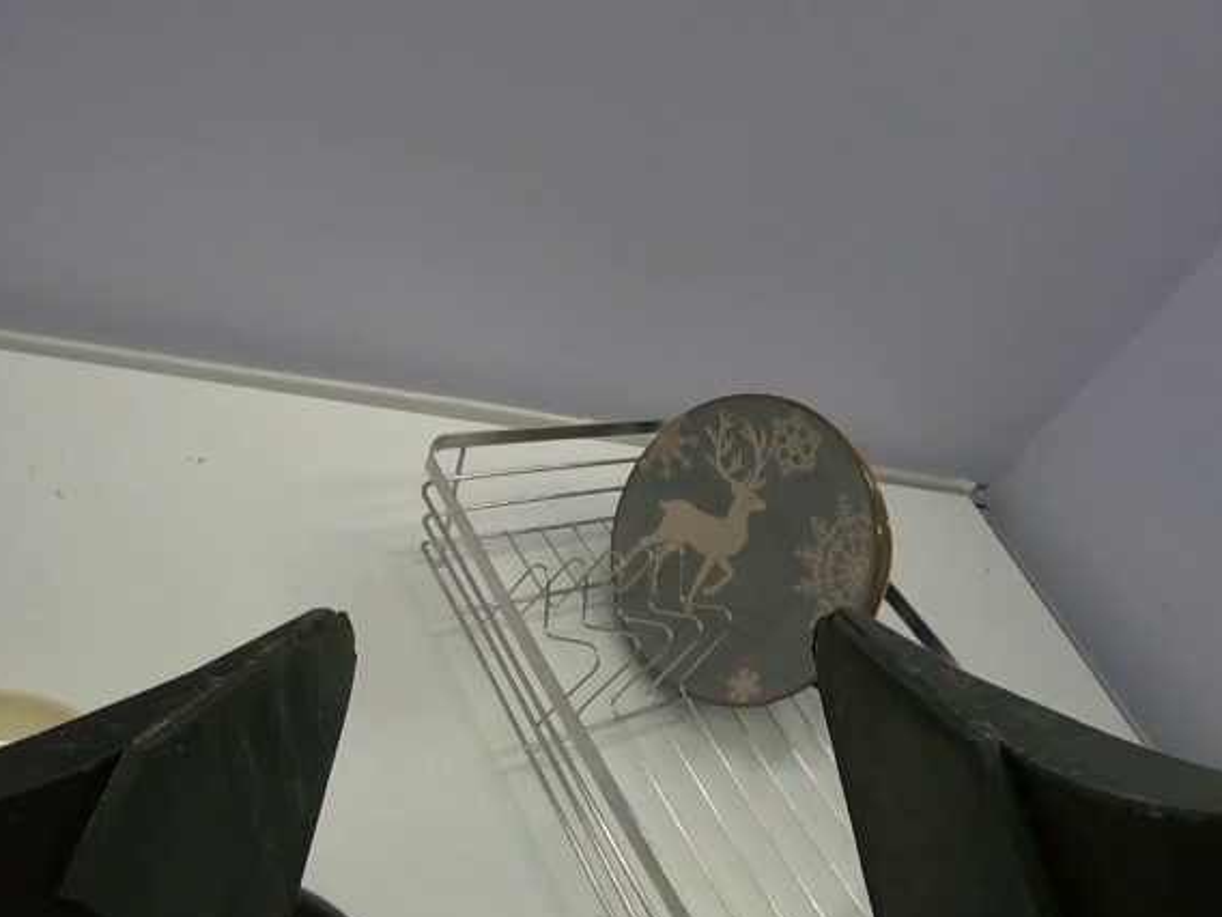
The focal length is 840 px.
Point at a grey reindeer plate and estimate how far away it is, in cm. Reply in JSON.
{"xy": [751, 517], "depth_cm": 57.4}
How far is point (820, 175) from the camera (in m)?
0.683
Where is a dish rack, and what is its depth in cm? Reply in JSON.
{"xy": [704, 819], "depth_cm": 54.6}
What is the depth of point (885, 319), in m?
0.823
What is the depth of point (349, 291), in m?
0.657
